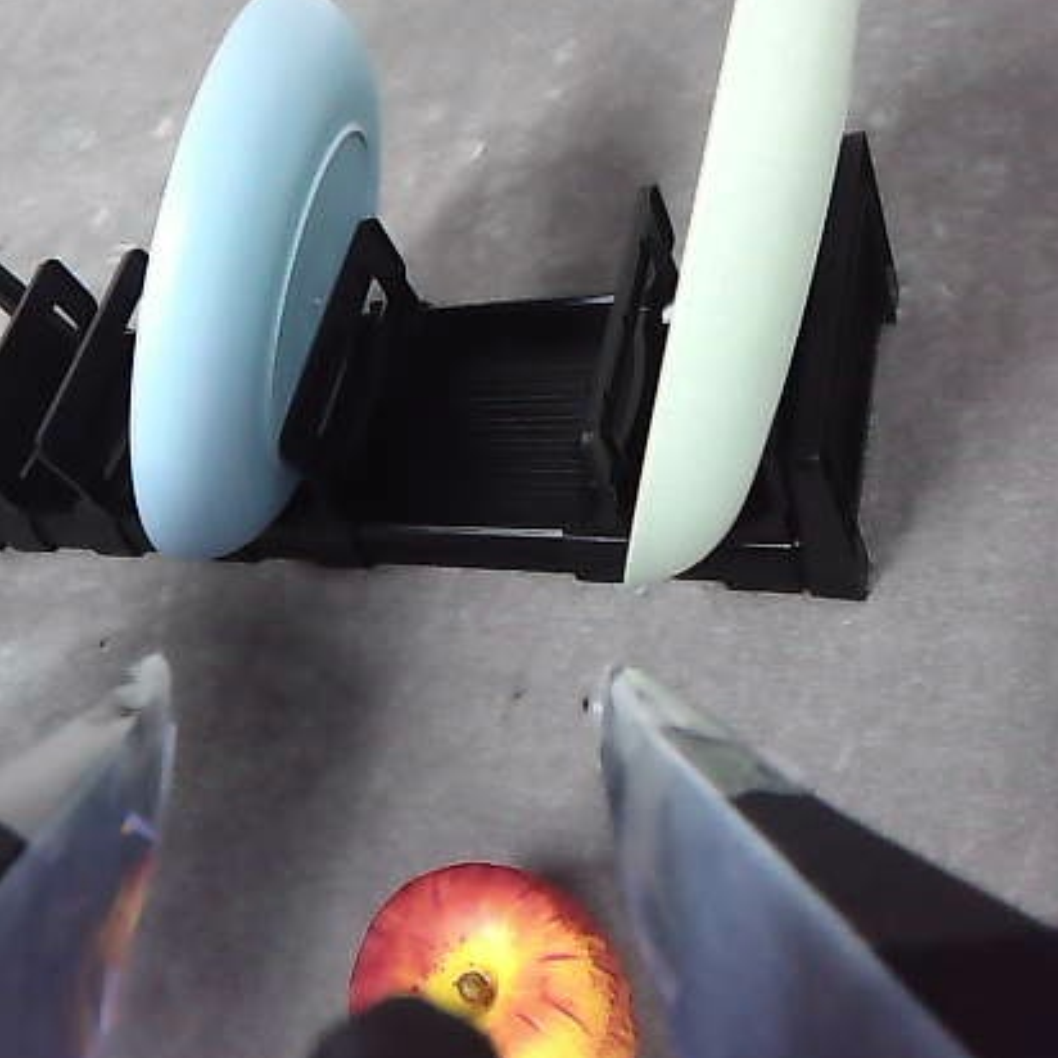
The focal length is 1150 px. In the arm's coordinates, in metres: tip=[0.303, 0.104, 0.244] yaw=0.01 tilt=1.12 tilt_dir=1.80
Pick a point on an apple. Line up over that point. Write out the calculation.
Apple: pixel (494, 977)
Where the gripper would land: below the picture
Gap right in the picture ≈ -0.047 m
Gap up in the picture ≈ 0.023 m
Picture right, in the arm's axes = (cos(yaw), sin(yaw)) = (cos(0.01), sin(0.01)) = (1.000, 0.010)
Picture up, in the arm's axes = (-sin(yaw), cos(yaw)) = (-0.010, 1.000)
Move = gap right × picture right + gap up × picture up = -0.047 × (1.000, 0.010) + 0.023 × (-0.010, 1.000) = (-0.047, 0.023) m
New position = tip + move = (0.303, 0.104) + (-0.047, 0.023) = (0.256, 0.127) m
Length of the move = √((-0.047)² + 0.023²) = 0.052 m
Lined up to begin with (within 0.02 m)? 0.052 ≥ 0.02, so no
